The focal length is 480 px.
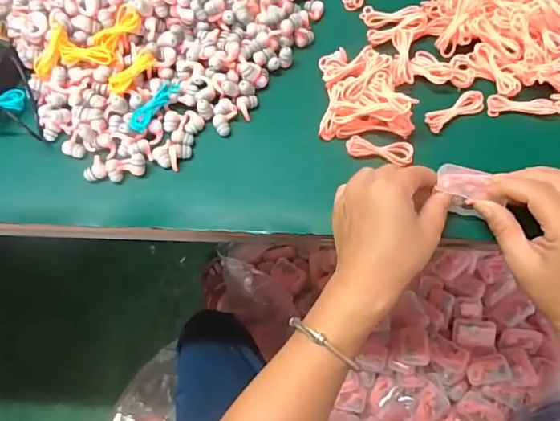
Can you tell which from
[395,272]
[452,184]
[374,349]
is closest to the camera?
[395,272]

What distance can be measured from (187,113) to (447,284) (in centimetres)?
46.2

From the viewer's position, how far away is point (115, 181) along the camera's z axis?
422 mm

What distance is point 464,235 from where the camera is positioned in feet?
1.33

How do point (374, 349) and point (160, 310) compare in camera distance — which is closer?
point (374, 349)

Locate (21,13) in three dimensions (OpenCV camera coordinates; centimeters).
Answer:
(-25.9, -19.7, 47.6)

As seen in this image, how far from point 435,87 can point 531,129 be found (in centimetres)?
9.6

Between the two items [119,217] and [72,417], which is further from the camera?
[72,417]

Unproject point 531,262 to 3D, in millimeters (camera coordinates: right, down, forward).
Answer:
(184, 38, 348)

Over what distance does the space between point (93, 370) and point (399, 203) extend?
38.22 inches

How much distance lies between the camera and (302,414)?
1.038 ft

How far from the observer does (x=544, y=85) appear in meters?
0.44

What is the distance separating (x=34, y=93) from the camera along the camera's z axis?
449mm

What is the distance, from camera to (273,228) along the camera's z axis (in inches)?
15.77

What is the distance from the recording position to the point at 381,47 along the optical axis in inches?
18.27

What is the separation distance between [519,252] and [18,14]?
20.10 inches

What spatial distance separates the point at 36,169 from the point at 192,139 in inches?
5.75

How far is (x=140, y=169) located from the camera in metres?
0.42

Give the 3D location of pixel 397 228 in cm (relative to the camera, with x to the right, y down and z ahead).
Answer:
(8.2, 1.3, 33.0)

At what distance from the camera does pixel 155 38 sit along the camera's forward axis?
0.45m

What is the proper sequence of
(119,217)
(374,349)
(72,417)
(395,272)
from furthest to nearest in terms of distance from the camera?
(72,417) → (374,349) → (119,217) → (395,272)

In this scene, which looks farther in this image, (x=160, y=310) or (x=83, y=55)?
(x=160, y=310)

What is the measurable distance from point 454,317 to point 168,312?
0.69 metres
